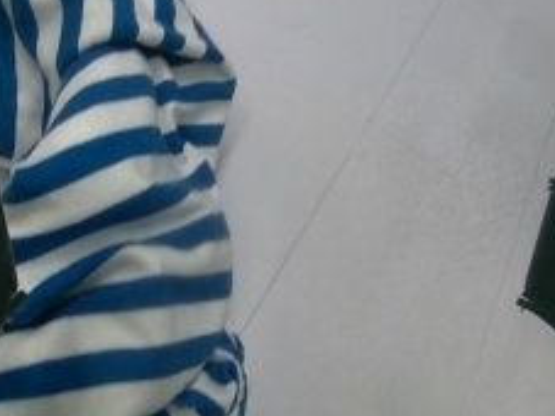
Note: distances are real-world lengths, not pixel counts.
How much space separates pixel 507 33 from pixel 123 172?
0.995ft

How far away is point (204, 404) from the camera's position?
0.509 feet

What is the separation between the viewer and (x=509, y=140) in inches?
12.07

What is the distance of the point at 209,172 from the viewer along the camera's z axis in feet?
0.665

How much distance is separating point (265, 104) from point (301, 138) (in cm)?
2.5

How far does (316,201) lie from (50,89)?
121mm

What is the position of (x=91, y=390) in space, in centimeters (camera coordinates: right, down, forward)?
(-4.7, 4.6, 12.8)

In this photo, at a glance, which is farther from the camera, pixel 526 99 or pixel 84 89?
pixel 526 99

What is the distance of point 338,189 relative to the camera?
25.0 cm

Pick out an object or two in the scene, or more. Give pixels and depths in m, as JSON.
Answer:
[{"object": "striped cloth", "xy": [96, 250], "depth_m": 0.139}]

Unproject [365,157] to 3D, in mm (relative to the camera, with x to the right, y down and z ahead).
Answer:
(42, -24, 266)

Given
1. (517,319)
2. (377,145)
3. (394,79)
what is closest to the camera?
(517,319)

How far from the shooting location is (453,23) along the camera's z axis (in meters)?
0.344

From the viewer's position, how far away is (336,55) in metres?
0.295

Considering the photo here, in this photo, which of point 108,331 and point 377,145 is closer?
point 108,331

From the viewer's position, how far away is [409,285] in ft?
0.776

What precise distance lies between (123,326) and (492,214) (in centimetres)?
20.5

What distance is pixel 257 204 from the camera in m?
0.231
